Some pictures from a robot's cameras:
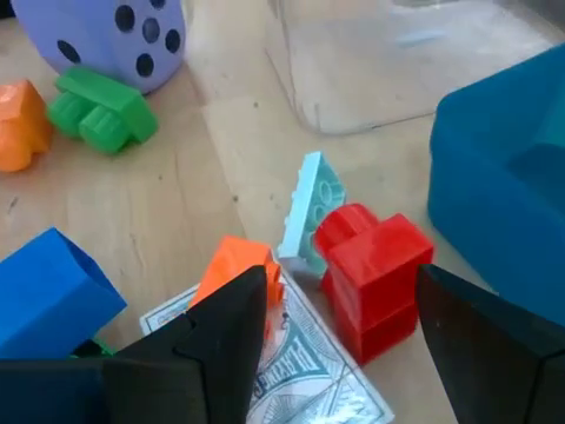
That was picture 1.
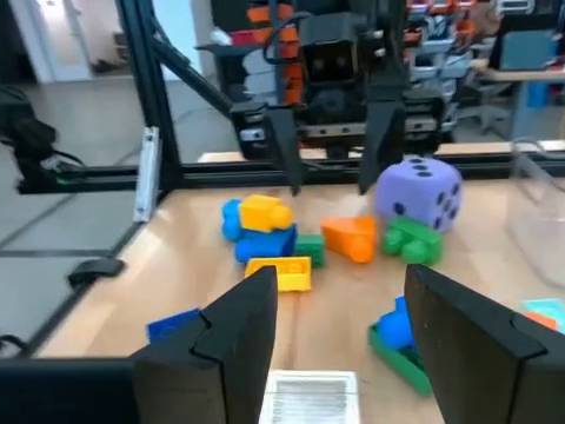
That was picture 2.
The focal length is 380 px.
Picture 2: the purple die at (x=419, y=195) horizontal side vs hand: right
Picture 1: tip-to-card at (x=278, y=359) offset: left: 2.1 cm, then down: 5.0 cm, then forward: 2.4 cm
